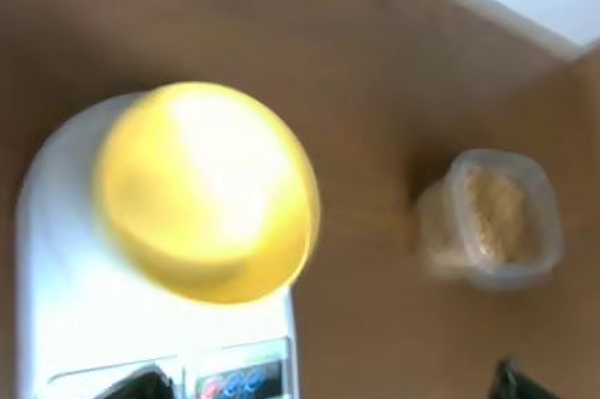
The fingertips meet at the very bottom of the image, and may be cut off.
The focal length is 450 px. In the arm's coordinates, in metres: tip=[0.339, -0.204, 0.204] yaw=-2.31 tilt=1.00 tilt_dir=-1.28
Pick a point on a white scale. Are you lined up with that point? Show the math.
White scale: at (72, 333)
Going straight down, the gripper lands at: (98, 396)
Gap right in the image ≈ -0.023 m
Gap up in the image ≈ 0.030 m
Image right, in the arm's axes = (cos(yaw), sin(yaw)) = (cos(-2.31), sin(-2.31)) = (-0.674, -0.739)
Image up, in the arm's axes = (-sin(yaw), cos(yaw)) = (0.739, -0.674)
Move = gap right · image right + gap up · image up = -0.023 · (-0.674, -0.739) + 0.030 · (0.739, -0.674) = (0.038, -0.003) m
New position = tip + move = (0.339, -0.204) + (0.038, -0.003) = (0.377, -0.207) m
Length of the move = √(0.038² + (-0.003)²) = 0.038 m
Lined up (within 0.02 m)? 0.038 ≥ 0.02, so no
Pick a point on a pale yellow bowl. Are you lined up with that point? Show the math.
Pale yellow bowl: at (207, 190)
Going straight down, the gripper lands at: (98, 396)
Gap right in the image ≈ 0.030 m
Gap up in the image ≈ 0.118 m
Image right, in the arm's axes = (cos(yaw), sin(yaw)) = (cos(-2.31), sin(-2.31)) = (-0.674, -0.739)
Image up, in the arm's axes = (-sin(yaw), cos(yaw)) = (0.739, -0.674)
Move = gap right · image right + gap up · image up = 0.030 · (-0.674, -0.739) + 0.118 · (0.739, -0.674) = (0.067, -0.102) m
New position = tip + move = (0.339, -0.204) + (0.067, -0.102) = (0.406, -0.306) m
Length of the move = √(0.067² + (-0.102)²) = 0.122 m
Lined up (within 0.02 m)? 0.122 ≥ 0.02, so no
